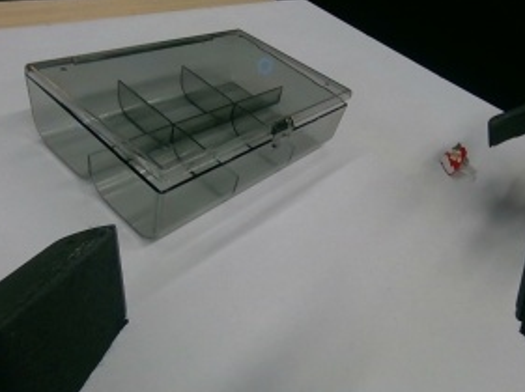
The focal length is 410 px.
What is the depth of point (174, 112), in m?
0.32
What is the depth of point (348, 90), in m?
0.31
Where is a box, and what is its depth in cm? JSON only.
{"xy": [238, 114], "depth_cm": 32.0}
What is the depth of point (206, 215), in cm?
25.9
